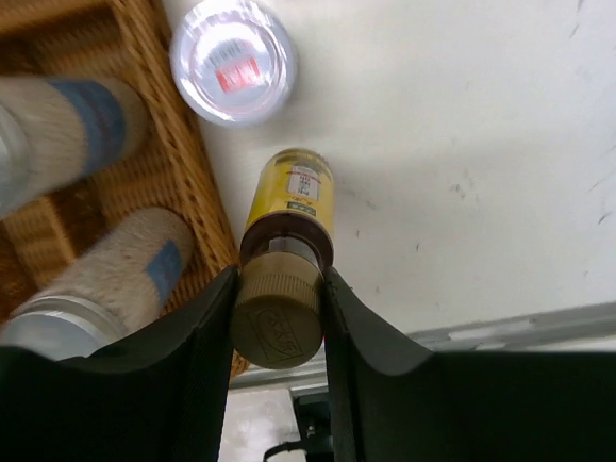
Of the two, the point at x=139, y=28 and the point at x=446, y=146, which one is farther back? the point at x=446, y=146
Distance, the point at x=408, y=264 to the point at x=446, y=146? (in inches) 4.0 inches
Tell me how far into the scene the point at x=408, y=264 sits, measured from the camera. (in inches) 13.9 inches
